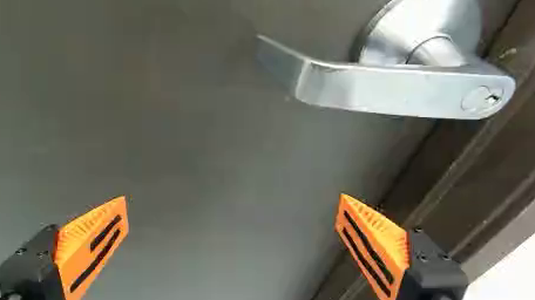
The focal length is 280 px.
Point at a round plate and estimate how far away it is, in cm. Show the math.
Pixel: (429, 11)
Edges: (364, 32), (480, 13)
Size in pixels = √((480 − 364)² + (32 − 13)²) = 118 px
Physical size ≈ 7.8 cm
Depth = focal length × physical size ÷ size in pixels = 280 × 7.8 ÷ 118 = 18.5 cm
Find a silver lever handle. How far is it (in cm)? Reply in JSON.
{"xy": [417, 69], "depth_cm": 13.9}
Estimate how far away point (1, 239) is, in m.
0.287
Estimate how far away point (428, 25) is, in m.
0.181
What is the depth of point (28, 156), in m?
0.228
